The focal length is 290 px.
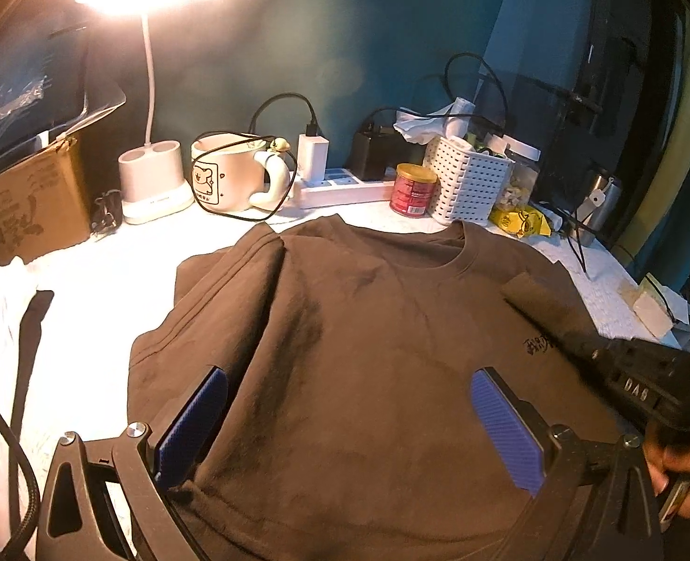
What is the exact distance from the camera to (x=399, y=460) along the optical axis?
0.476ft

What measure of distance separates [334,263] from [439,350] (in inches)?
4.58

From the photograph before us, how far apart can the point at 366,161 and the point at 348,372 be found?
0.925ft

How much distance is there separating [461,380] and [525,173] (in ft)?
1.066

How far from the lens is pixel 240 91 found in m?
0.289

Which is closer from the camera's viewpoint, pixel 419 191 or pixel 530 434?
pixel 530 434

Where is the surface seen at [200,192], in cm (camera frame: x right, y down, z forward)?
(-17.2, -10.6, 30.2)

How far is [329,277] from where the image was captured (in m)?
0.244

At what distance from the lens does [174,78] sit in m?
0.238

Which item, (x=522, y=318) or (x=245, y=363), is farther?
(x=522, y=318)

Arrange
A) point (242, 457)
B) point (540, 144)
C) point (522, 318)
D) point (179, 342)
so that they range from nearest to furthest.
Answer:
point (242, 457) → point (179, 342) → point (522, 318) → point (540, 144)

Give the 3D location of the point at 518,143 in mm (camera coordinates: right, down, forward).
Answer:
(238, -191, 314)

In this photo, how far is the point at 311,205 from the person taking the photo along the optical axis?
1.147ft

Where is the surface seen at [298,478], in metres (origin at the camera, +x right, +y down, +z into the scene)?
(-0.026, 0.107, 0.129)

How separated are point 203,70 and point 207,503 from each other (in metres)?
0.406

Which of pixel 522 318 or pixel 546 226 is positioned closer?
pixel 522 318

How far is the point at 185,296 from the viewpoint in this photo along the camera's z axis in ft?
0.586

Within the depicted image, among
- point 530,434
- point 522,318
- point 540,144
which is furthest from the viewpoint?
point 540,144

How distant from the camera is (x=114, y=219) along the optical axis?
0.811 ft

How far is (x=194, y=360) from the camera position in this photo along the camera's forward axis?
0.482 feet

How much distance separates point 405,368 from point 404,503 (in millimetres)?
95

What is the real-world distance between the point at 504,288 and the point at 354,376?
0.190 m

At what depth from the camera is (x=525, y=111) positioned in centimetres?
39.4
